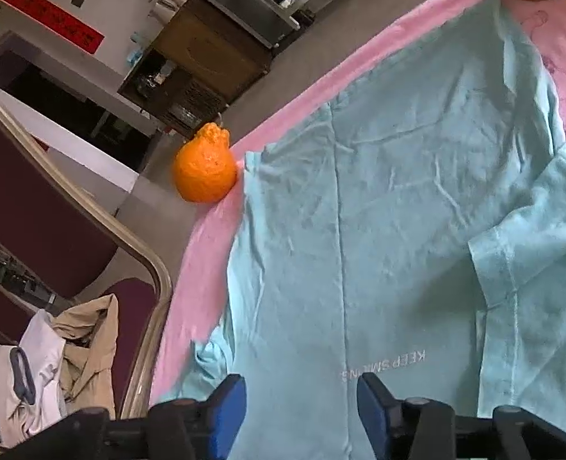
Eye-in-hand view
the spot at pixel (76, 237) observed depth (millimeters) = 657
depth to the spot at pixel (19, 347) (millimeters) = 474
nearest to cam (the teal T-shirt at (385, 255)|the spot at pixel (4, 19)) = teal T-shirt at (385, 255)
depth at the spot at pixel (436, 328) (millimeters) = 231
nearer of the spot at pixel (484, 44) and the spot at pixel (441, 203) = spot at pixel (441, 203)
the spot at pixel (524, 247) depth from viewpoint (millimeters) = 193
